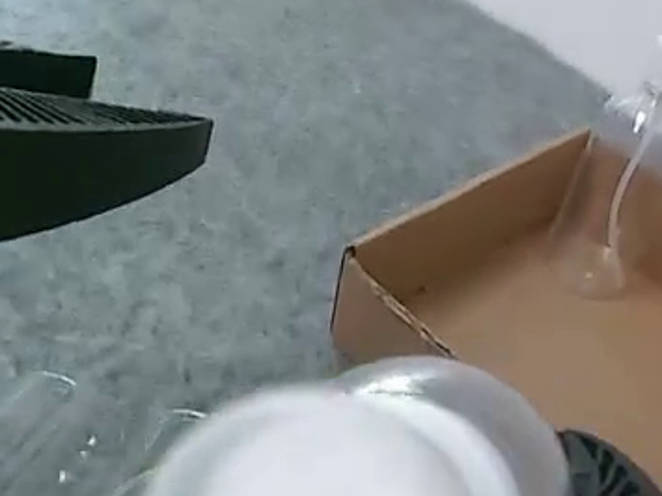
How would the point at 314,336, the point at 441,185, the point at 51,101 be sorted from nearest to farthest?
1. the point at 51,101
2. the point at 314,336
3. the point at 441,185

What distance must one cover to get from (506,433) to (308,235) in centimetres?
28.4

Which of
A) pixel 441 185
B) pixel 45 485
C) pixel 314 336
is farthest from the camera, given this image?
pixel 441 185

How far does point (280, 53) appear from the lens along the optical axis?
0.497 meters

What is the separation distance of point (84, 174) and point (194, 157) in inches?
1.25

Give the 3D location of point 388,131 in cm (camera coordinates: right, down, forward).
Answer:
(3.1, -6.3, 45.4)

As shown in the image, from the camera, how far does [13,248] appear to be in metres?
0.359

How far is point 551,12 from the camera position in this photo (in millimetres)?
538

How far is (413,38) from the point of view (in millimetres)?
531

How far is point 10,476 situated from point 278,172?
187 millimetres

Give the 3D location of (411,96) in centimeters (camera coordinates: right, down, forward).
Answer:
(4.6, -8.7, 48.3)

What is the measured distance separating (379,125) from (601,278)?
0.153 meters

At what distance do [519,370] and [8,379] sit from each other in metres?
0.191

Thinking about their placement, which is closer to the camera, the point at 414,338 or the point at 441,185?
the point at 414,338

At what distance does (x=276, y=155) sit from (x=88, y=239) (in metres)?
0.102

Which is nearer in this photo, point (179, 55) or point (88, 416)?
point (88, 416)

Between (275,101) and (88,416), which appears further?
(275,101)

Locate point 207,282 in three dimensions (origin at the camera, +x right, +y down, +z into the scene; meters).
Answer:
(-0.050, 0.014, 0.357)

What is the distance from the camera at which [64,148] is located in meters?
0.171

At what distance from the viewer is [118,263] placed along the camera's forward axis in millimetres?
360

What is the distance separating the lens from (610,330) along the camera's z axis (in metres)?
0.363

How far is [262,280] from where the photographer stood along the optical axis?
0.362m

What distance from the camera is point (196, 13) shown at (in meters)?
0.514
